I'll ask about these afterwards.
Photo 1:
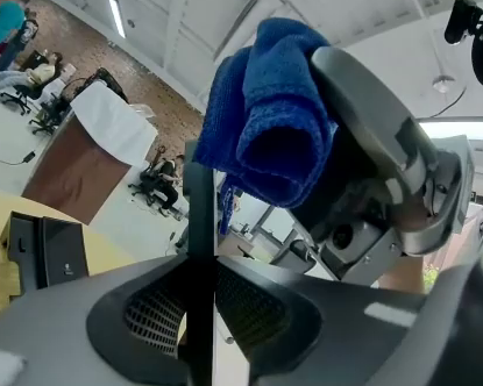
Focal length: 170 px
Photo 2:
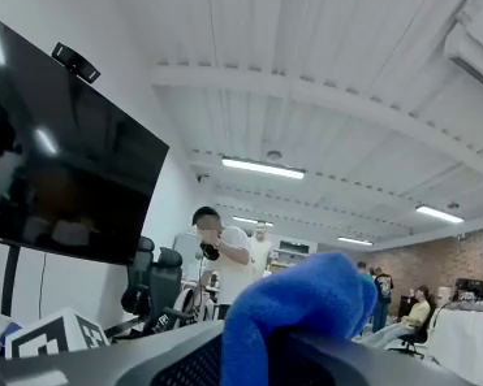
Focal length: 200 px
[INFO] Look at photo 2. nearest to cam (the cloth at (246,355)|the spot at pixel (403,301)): The cloth at (246,355).
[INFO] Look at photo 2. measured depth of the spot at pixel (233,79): 185.9 cm.
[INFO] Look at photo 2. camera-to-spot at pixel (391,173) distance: 268.8 cm.
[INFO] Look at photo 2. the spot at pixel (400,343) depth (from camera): 206.3 cm.
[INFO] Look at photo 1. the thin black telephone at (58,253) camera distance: 15.8 cm.
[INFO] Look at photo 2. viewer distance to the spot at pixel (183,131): 306.5 cm.
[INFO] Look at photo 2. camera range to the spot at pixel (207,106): 247.9 cm.
